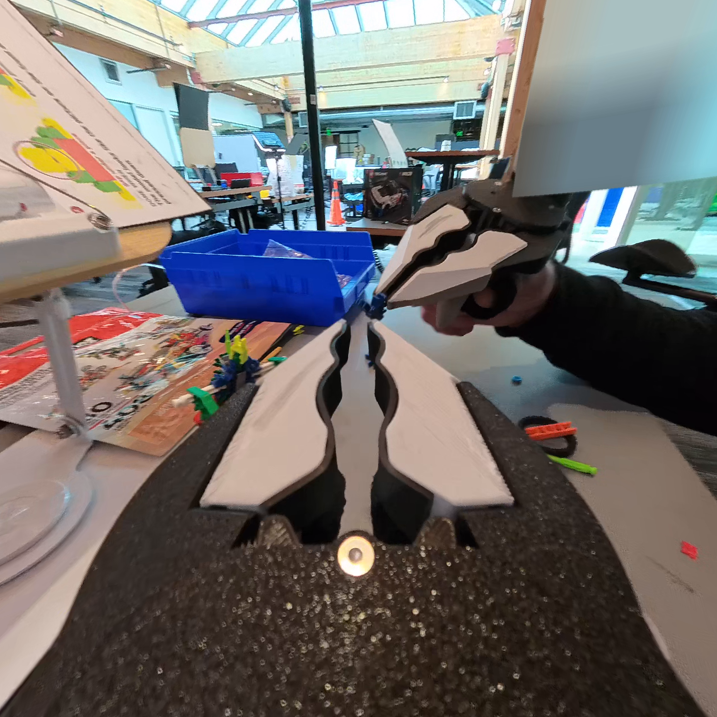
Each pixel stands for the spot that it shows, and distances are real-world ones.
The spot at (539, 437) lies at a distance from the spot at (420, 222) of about twenty centimetres.
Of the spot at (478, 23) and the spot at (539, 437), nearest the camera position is the spot at (539, 437).
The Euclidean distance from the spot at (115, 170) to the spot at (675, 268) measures sixty-three centimetres.
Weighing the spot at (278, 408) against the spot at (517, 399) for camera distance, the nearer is the spot at (278, 408).
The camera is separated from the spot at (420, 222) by twenty centimetres.
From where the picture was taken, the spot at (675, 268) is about forty-one centimetres away.
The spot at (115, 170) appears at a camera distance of twenty-three centimetres.
